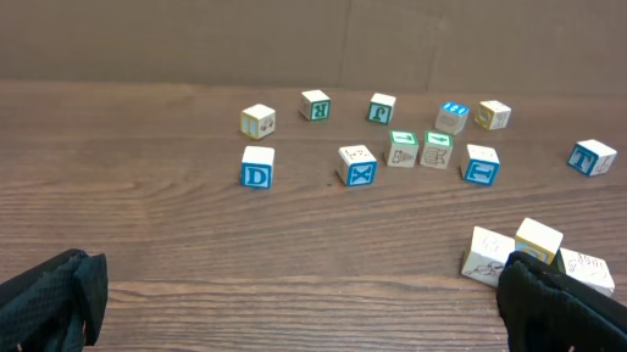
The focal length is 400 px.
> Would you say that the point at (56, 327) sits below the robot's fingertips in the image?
yes
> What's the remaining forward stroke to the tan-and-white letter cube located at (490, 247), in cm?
roughly 16.3 centimetres
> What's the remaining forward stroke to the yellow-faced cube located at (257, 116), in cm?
roughly 35.6 centimetres
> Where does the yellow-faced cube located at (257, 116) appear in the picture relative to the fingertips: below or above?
above
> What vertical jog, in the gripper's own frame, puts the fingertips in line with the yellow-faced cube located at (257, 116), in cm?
down 11.4 centimetres
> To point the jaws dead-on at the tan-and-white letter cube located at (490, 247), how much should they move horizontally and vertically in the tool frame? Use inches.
right 6.2 inches / down 5.5 inches
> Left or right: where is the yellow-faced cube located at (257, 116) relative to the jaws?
left
